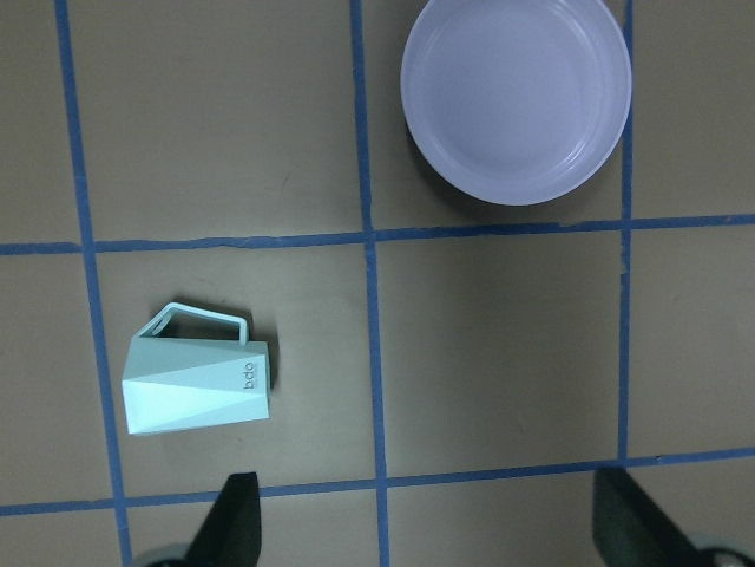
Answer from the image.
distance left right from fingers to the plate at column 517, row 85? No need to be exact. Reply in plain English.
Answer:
Best guess: 106 mm to the right.
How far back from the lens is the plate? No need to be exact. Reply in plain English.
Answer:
I'd say 485 mm.
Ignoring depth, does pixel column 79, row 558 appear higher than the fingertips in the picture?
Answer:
No.
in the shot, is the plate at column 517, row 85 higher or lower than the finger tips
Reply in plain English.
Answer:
In the shot, the plate at column 517, row 85 appears higher than the finger tips.
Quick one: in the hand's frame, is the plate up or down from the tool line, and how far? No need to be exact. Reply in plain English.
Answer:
Moving 196 mm up aligns it.
